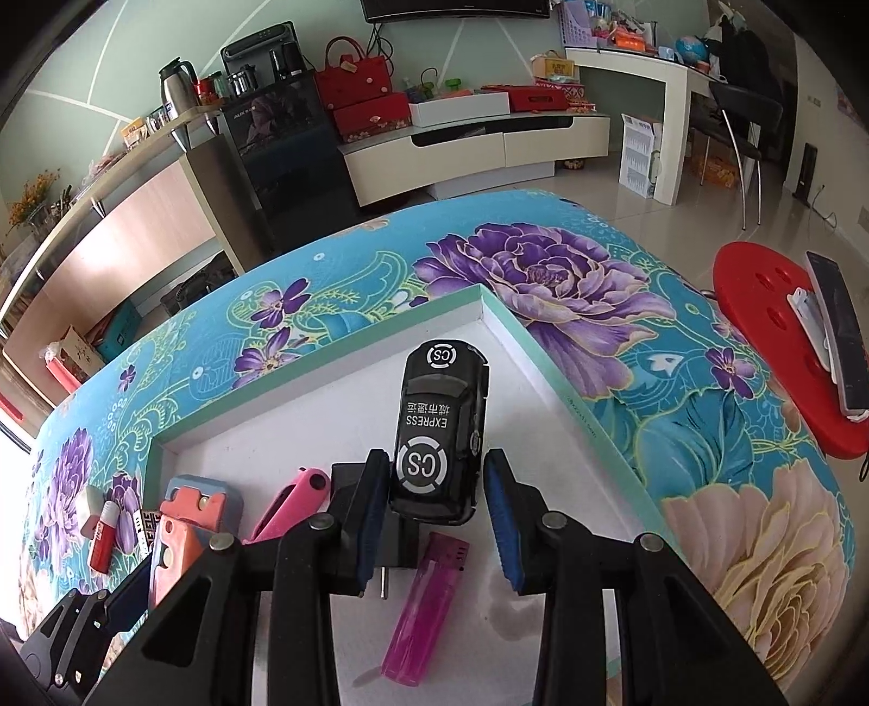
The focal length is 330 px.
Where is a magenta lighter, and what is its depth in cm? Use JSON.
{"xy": [424, 609], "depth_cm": 12.5}
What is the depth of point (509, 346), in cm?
21.4
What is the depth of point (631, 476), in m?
0.127
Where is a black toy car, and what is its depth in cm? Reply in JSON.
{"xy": [440, 424], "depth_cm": 10.9}
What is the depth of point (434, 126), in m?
1.041
